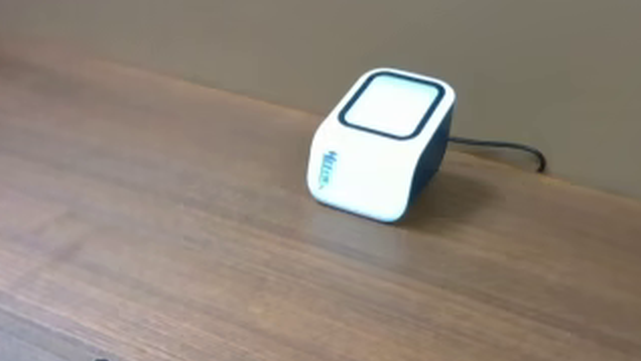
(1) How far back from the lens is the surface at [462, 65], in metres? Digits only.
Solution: 0.619
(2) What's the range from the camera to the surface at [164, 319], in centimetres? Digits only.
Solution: 41.1
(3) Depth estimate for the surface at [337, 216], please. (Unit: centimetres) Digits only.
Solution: 52.5
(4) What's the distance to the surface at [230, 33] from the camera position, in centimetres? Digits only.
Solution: 74.1
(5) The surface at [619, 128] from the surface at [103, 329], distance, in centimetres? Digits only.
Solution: 44.6
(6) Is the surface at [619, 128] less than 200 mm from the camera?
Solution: No.
